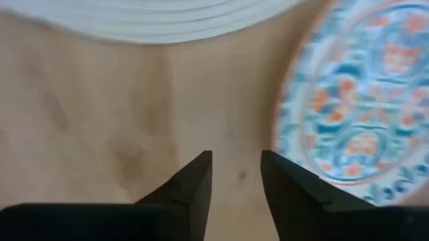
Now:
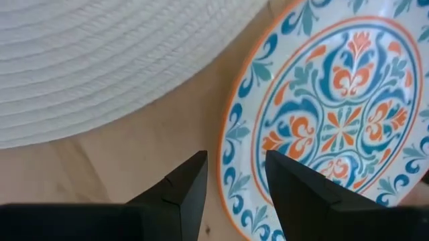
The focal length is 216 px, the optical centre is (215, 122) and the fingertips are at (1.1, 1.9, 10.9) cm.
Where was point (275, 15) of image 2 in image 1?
out of view
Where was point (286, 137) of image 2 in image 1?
[334, 97]
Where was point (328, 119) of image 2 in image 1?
[372, 91]
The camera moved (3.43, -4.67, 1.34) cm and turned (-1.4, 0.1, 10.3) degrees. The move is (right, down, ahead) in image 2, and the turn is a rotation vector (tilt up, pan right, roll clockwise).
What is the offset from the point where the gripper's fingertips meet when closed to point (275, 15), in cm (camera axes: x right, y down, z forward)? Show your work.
Match in image 1: out of view, so can't triangulate
Estimated depth ≈ 11.8 cm
Right of the camera = (x − centre x) × depth / focal length = (275 − 215) × 11.8 / 216 = 3.3 cm
Down from the camera = (y − centre y) × depth / focal length = (15 − 122) × 11.8 / 216 = -5.8 cm
Offset = (right, down, depth) − fingertips = (3.3, -5.8, 11.8) − (1.1, 1.9, 10.9) = (2.2, -7.7, 0.9) cm
Would closing now pinch that exact spot? no
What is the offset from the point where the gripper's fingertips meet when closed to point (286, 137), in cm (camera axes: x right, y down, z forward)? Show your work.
Match in image 1: (334, 97)
Lens distortion: small
With the camera's turn undone = (334, 97) rotated by (1.4, -0.1, -10.3) degrees = (327, 71)
Disparity in y = 71 − 137 = -66 px
Pixels from centre = 71 − 122 = -51 px
Depth = (focal length × move down − pixels from centre × move ahead) / disparity = (216 × (-4.67) − (-51) × 1.34) / (-66) = (-1008.72 − (-68.34)) / (-66) = -940.38 / (-66) = 14.2 cm
Right of the camera = (x − centre x) × depth / focal length = (286 − 215) × 14.2 / 216 = 4.7 cm
Down from the camera = (y − centre y) × depth / focal length = (137 − 122) × 14.2 / 216 = 1.0 cm
Offset = (right, down, depth) − fingertips = (4.7, 1.0, 14.2) − (1.1, 1.9, 10.9) = (3.6, -0.9, 3.3) cm
Would closing now pinch that exact spot? no
